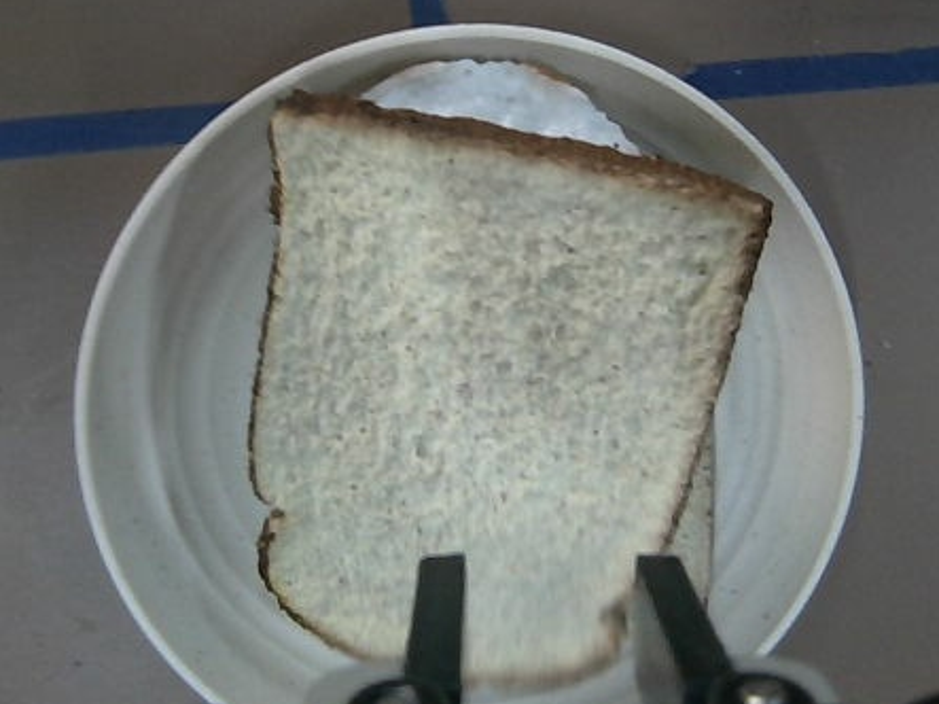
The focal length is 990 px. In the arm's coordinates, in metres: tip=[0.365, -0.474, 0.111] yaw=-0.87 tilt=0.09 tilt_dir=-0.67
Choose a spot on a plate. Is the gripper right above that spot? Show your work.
Plate: at (172, 323)
Where the gripper would land: (503, 485)
Offset right in the picture ≈ -0.080 m
Offset up in the picture ≈ 0.036 m
Picture right, in the arm's axes = (cos(yaw), sin(yaw)) = (cos(-0.87), sin(-0.87)) = (0.645, -0.764)
Picture up, in the arm's axes = (-sin(yaw), cos(yaw)) = (0.764, 0.645)
Move = offset right * picture right + offset up * picture up = -0.080 * (0.645, -0.764) + 0.036 * (0.764, 0.645) = (-0.024, 0.084) m
Target = tip + move = (0.365, -0.474) + (-0.024, 0.084) = (0.341, -0.390) m
Distance to move = sqrt((-0.024)^2 + 0.084^2) = 0.087 m
Lined up (within 0.02 m)? 0.087 >= 0.02, so no
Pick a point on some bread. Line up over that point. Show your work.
Bread: at (503, 319)
Where the gripper would land: (503, 485)
Offset right in the picture ≈ 0.000 m
Offset up in the picture ≈ 0.039 m
Picture right, in the arm's axes = (cos(yaw), sin(yaw)) = (cos(-0.87), sin(-0.87)) = (0.645, -0.764)
Picture up, in the arm's axes = (-sin(yaw), cos(yaw)) = (0.764, 0.645)
Move = offset right * picture right + offset up * picture up = 0.000 * (0.645, -0.764) + 0.039 * (0.764, 0.645) = (0.030, 0.025) m
Target = tip + move = (0.365, -0.474) + (0.030, 0.025) = (0.395, -0.449) m
Distance to move = sqrt(0.030^2 + 0.025^2) = 0.039 m
Lined up already (within 0.02 m)? 0.039 >= 0.02, so no
